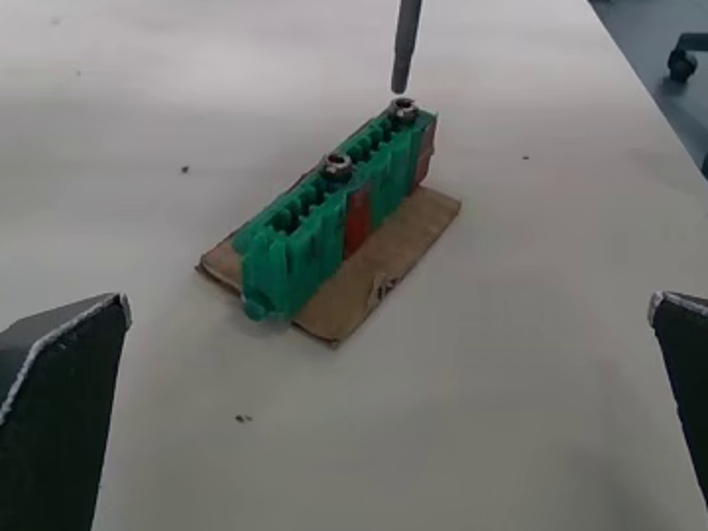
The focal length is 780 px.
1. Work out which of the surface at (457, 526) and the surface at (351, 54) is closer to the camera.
the surface at (457, 526)
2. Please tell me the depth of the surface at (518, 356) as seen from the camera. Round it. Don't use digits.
twelve centimetres
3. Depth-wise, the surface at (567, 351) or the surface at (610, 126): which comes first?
the surface at (567, 351)
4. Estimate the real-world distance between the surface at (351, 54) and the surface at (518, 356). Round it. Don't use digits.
nine centimetres
